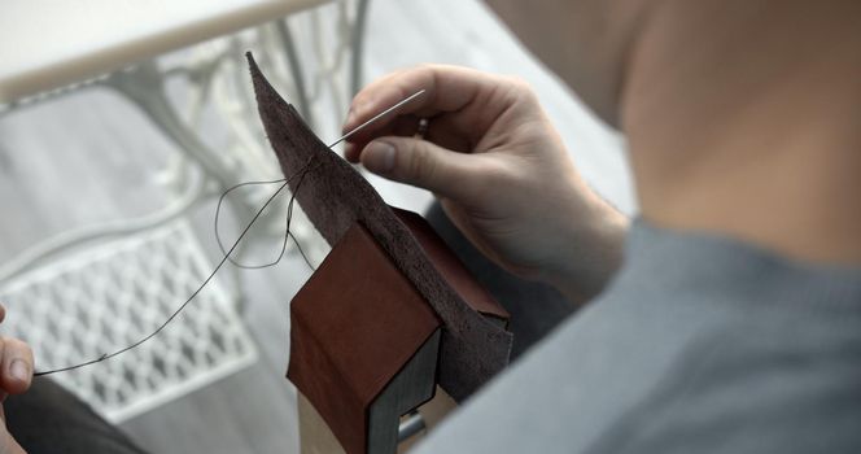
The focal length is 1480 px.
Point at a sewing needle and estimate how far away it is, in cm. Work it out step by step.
Position in the image: (379, 116)
Edges: (330, 145), (425, 90)
Size in pixels = sqrt((425 - 330)^2 + (145 - 90)^2) = 110 px
Real size: about 5.6 cm
Distance from the camera = focal length * real size / size in pixels = 1480 * 5.6 / 110 = 75.3 cm
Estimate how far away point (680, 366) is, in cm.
50.3
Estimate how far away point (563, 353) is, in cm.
52.6
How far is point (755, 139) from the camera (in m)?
0.508
